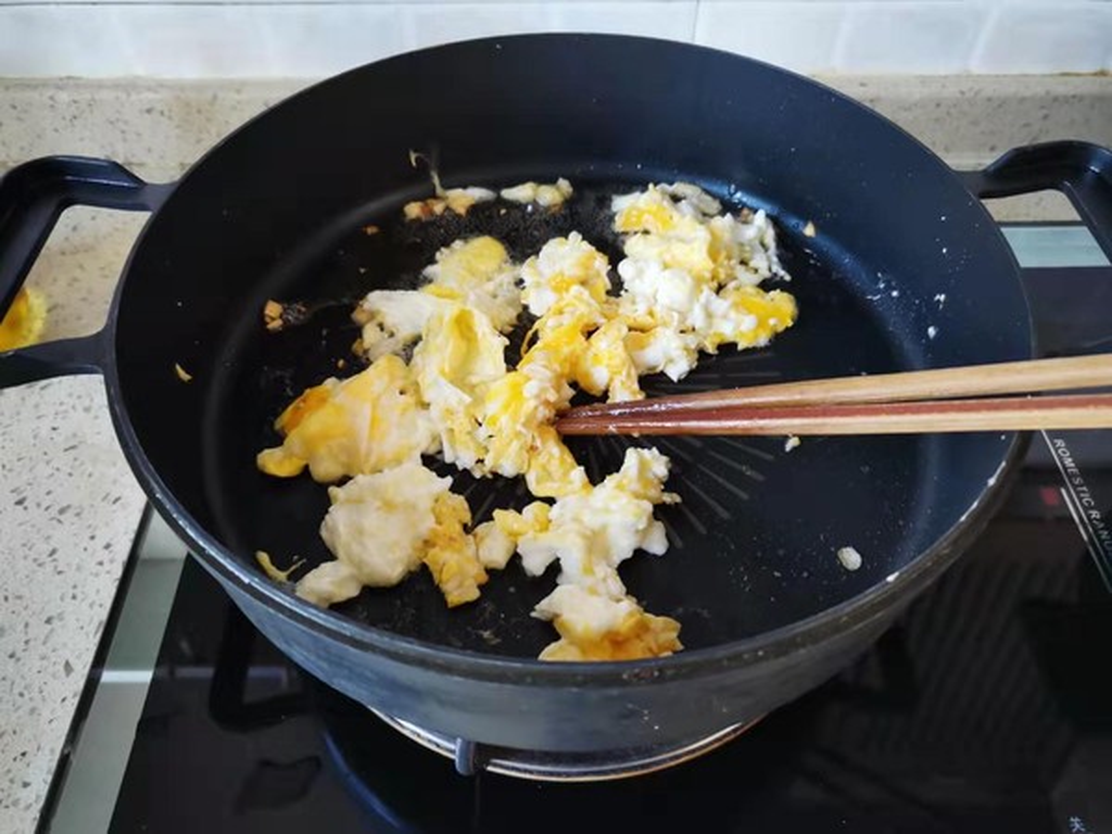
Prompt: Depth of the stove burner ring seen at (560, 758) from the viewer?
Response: 50.3 cm

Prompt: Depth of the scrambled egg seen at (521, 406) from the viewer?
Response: 55.3 cm

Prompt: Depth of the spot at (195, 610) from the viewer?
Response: 54.3 cm

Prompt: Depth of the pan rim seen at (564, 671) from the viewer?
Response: 41.5 cm

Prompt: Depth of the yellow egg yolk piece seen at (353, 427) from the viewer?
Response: 55.8 cm

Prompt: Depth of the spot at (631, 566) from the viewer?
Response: 53.7 cm

